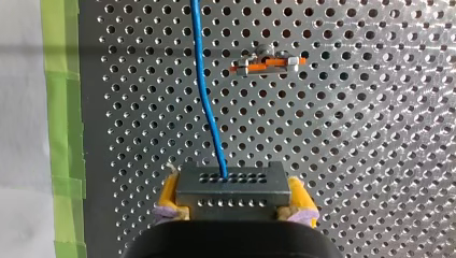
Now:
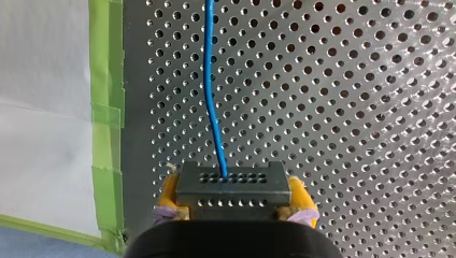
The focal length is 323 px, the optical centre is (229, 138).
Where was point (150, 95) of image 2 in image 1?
[111, 164]
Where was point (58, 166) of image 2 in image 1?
[19, 243]
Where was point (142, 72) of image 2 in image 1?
[102, 143]
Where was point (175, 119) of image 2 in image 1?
[138, 186]
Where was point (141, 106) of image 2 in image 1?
[102, 176]
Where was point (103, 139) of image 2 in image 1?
[65, 211]
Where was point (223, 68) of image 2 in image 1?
[181, 133]
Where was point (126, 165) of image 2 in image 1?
[90, 236]
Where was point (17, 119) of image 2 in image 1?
out of view
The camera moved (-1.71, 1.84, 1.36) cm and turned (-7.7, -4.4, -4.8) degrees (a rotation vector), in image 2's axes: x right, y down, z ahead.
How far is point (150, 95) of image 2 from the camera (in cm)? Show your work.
Same point in image 1: (111, 164)
Lens distortion: small
Corrected for the turn = (111, 164) rotated by (7.7, 4.4, 4.8) degrees = (138, 112)
Parallax in y = 112 - 95 = 17 px
Pixels from centre = 112 - 138 = -26 px
Depth = (focal length * move down - pixels from centre * move ahead) / parallax = (323 * 1.84 - (-26) * 1.36) / 17 = (594.32 - (-35.36)) / 17 = 629.68 / 17 = 37.0 cm
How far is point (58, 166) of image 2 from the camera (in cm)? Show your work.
Same point in image 1: (19, 243)
Lens distortion: small
Corrected for the turn = (19, 243) rotated by (7.7, 4.4, 4.8) degrees = (53, 178)
Parallax in y = 178 - 166 = 12 px
Pixels from centre = 178 - 138 = 40 px
Depth = (focal length * move down - pixels from centre * move ahead) / parallax = (323 * 1.84 - 40 * 1.36) / 12 = (594.32 - 54.4) / 12 = 539.92 / 12 = 45.0 cm
